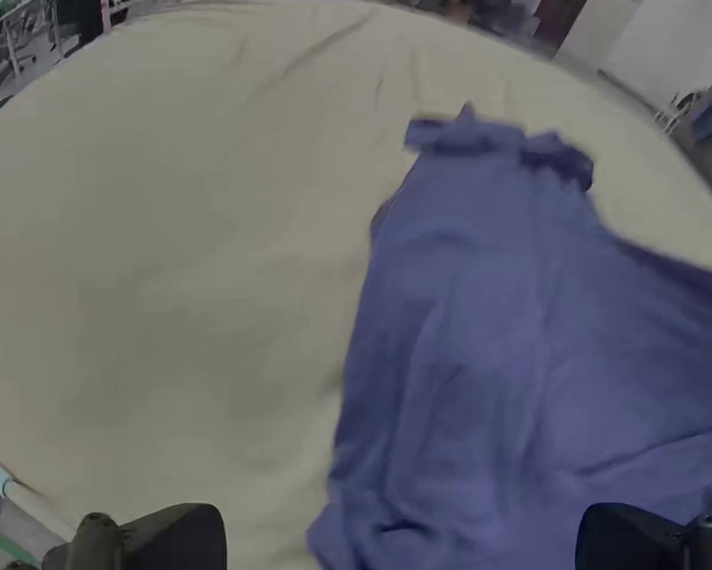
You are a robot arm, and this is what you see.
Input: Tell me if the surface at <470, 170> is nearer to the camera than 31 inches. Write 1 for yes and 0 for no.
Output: 1
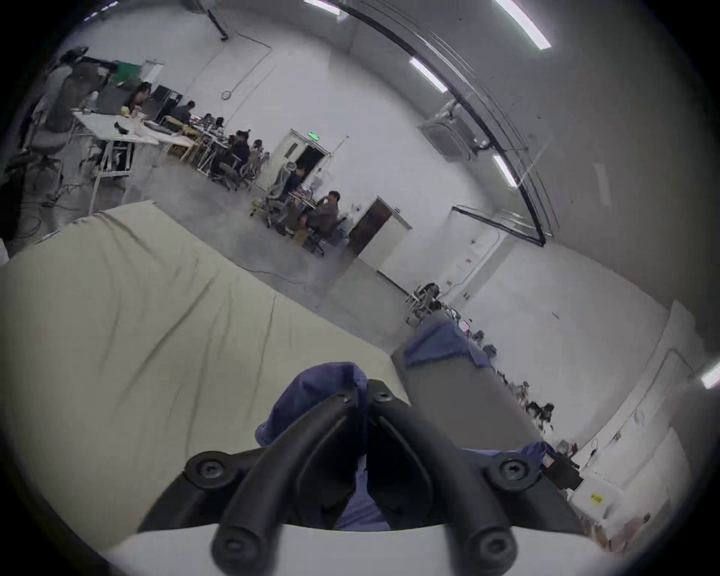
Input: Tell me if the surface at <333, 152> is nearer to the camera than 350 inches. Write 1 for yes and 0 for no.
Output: 1
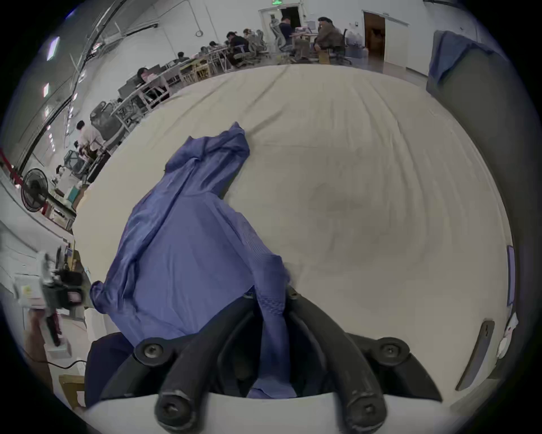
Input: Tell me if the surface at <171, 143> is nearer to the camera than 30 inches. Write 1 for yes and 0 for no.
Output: 1
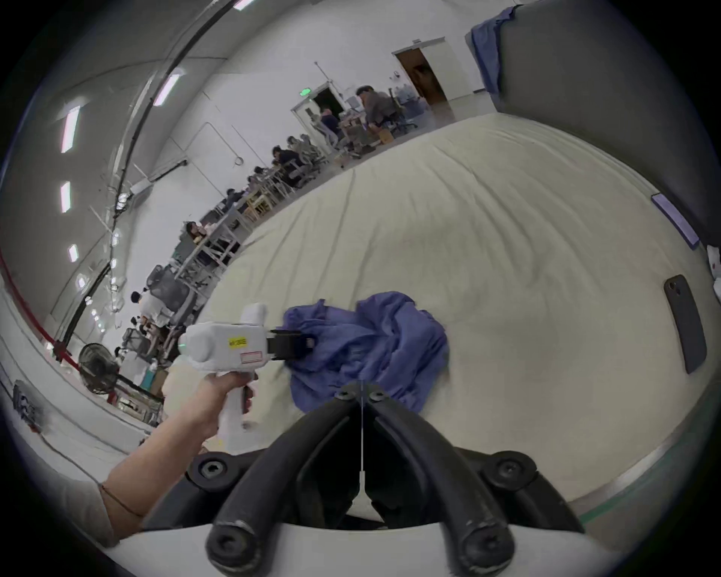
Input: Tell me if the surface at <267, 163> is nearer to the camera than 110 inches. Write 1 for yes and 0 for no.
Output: 0
